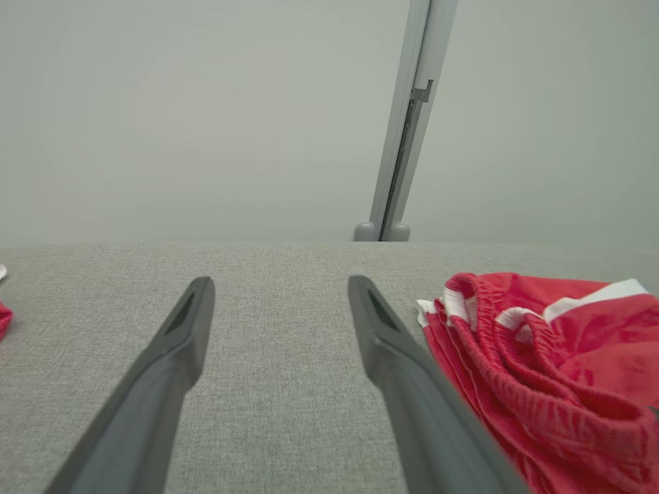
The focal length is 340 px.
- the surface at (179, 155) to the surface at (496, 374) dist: 59 cm
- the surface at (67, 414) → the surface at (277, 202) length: 54 cm
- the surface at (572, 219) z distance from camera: 79 cm
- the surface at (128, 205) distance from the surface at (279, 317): 53 cm
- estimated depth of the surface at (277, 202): 67 cm
